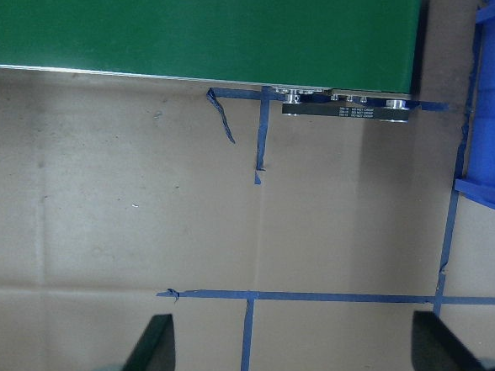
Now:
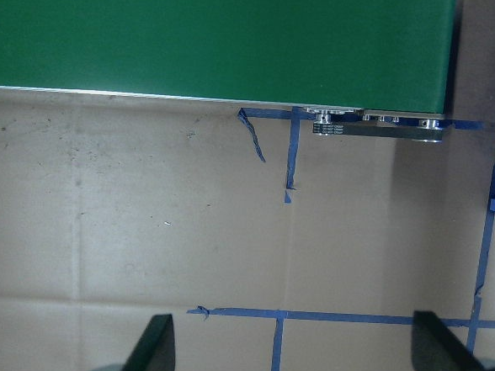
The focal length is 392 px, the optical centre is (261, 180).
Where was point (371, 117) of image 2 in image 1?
[339, 97]
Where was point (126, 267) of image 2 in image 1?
[93, 250]
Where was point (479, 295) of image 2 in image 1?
[443, 273]
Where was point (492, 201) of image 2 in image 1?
[457, 181]
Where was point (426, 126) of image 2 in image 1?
[393, 106]
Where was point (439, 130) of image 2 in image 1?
[406, 110]
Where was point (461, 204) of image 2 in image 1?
[427, 185]
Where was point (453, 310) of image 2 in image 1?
[419, 288]
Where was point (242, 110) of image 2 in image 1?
[211, 90]
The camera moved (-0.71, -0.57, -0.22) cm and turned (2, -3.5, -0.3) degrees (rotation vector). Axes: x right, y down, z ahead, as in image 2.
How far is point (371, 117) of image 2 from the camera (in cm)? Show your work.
In image 1: (339, 97)
Lens distortion: small
With the camera's turn undone = (339, 97) rotated by (-2, 3.5, 0.3) degrees = (364, 111)
Parallax in x = 364 - 371 = -7 px, too small to triangulate
Estimated depth ~ 38.7 cm
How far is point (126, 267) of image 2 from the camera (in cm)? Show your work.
In image 1: (93, 250)
Lens distortion: small
With the camera's turn undone = (93, 250) rotated by (-2, 3.5, 0.3) degrees = (119, 262)
Parallax in x = 119 - 126 = -7 px, too small to triangulate
Estimated depth ~ 46.8 cm
